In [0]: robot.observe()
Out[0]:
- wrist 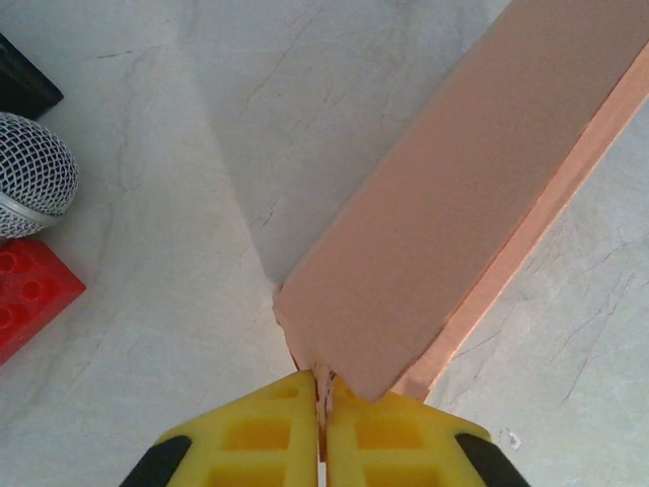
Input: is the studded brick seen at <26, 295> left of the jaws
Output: yes
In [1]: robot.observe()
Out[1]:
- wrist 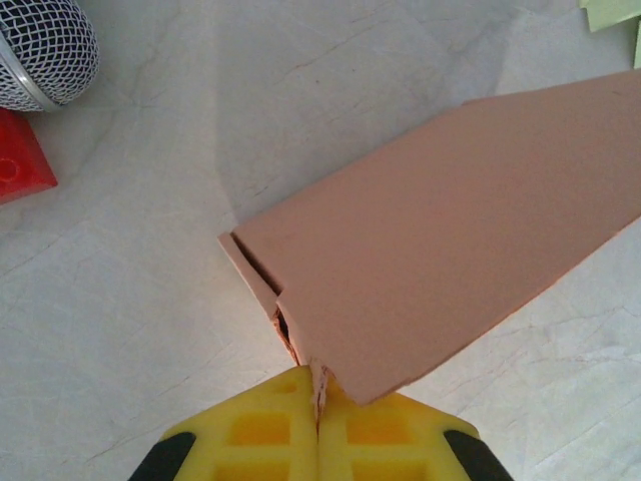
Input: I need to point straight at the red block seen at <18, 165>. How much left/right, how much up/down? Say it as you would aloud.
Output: left by twelve centimetres, up by three centimetres
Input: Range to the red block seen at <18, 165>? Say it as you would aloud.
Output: sixteen centimetres
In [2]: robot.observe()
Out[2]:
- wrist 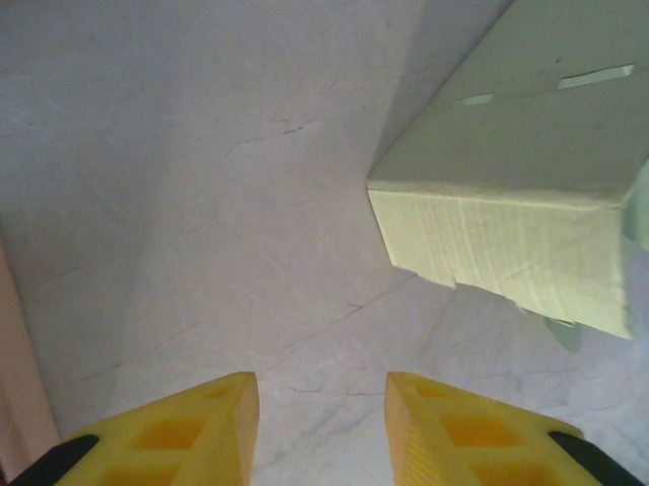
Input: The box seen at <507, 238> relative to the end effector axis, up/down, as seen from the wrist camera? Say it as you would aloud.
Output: up by two centimetres
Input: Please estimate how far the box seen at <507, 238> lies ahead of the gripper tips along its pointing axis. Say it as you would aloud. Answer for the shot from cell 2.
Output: four centimetres
